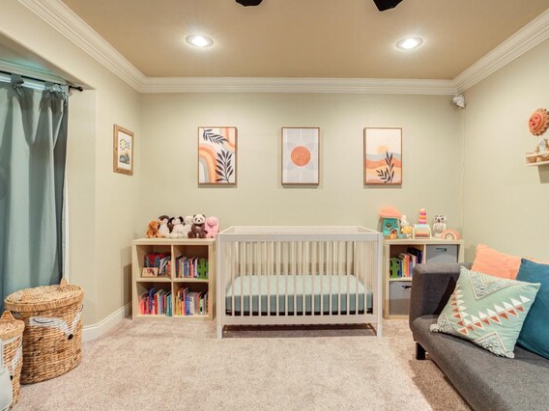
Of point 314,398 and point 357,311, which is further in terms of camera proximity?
point 357,311

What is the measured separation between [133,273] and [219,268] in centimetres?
96

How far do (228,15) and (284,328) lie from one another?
8.15ft

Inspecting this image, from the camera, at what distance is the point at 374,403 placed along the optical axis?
160 cm

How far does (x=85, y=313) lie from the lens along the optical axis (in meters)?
2.44

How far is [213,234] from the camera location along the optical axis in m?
2.92

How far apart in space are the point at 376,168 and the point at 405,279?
3.79 feet

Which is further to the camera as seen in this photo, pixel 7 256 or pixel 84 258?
pixel 84 258

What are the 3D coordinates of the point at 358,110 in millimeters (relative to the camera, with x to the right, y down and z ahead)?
(889, -1006, 3055)

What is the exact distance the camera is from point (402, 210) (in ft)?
10.1

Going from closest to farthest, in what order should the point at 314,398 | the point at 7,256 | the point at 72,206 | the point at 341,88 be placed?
the point at 314,398, the point at 7,256, the point at 72,206, the point at 341,88

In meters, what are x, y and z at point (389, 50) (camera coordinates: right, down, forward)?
(0.96, -1.30, 2.41)

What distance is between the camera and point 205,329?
8.54 feet

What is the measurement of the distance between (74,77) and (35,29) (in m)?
0.37

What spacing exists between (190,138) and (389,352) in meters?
2.69

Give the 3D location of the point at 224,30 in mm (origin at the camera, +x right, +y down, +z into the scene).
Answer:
(-365, -1303, 2194)

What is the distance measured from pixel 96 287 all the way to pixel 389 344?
94.1 inches

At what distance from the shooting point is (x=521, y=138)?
2.22 metres

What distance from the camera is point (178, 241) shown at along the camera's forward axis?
2763 mm

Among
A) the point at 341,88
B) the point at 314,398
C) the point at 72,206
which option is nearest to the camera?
the point at 314,398

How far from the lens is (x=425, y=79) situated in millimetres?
2955

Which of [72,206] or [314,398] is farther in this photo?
[72,206]

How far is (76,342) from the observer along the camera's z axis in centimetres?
205
